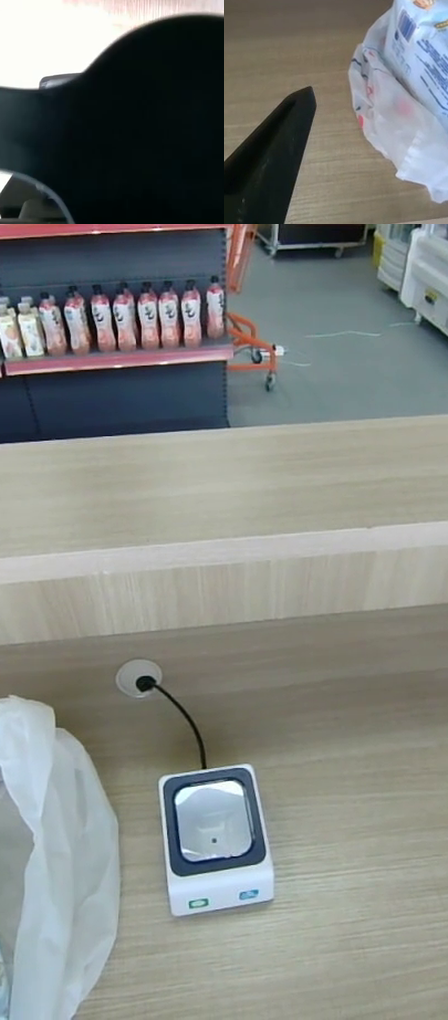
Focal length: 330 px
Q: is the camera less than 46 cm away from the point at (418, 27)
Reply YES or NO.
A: YES
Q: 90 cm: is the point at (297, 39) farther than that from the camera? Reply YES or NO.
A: NO
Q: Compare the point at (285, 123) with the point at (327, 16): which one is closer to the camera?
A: point at (285, 123)
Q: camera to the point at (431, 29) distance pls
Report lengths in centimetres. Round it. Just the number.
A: 31
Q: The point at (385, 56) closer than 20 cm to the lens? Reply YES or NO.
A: NO
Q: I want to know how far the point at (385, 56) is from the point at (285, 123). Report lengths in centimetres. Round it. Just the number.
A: 29
